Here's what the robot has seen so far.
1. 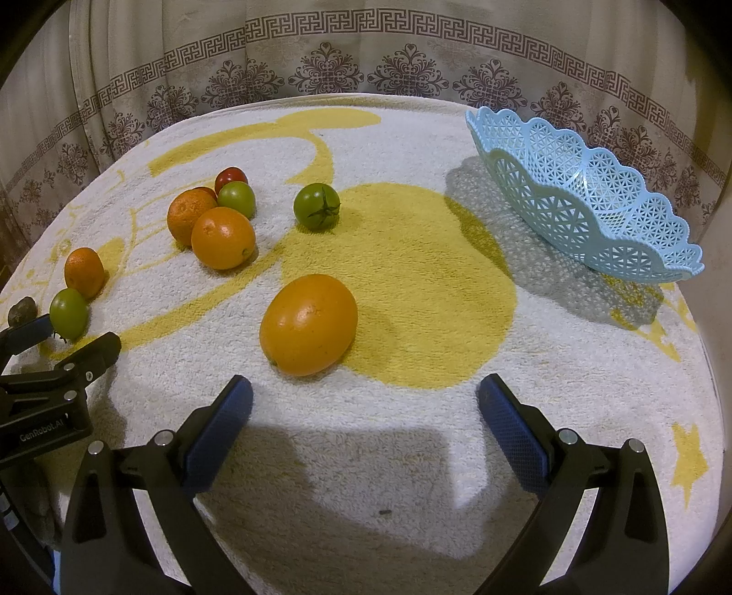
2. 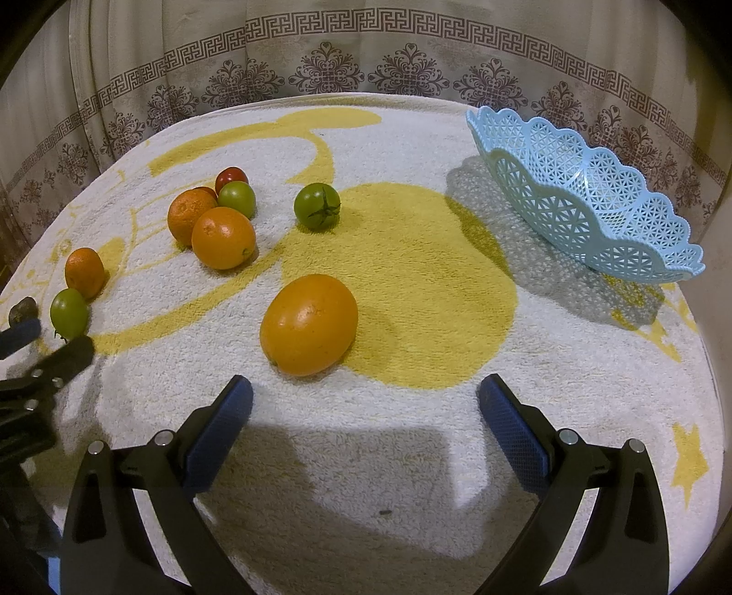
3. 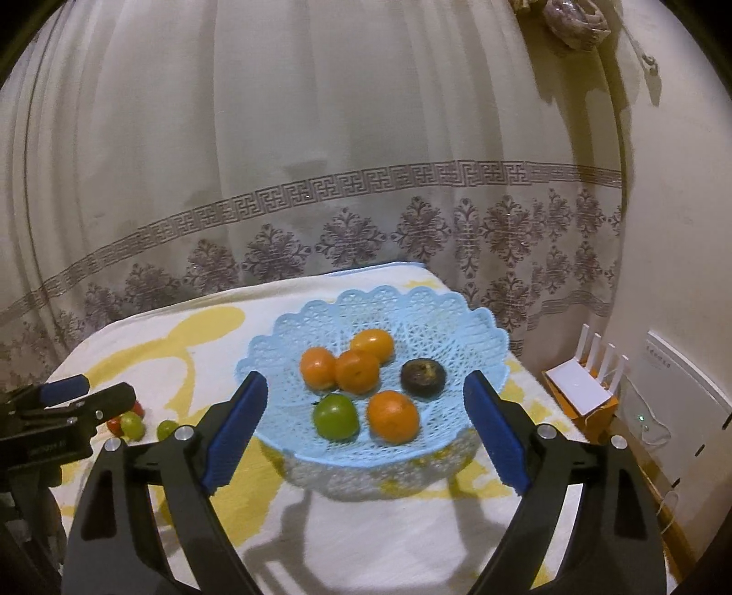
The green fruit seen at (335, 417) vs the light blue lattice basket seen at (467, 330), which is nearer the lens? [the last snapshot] The green fruit, by the look of it.
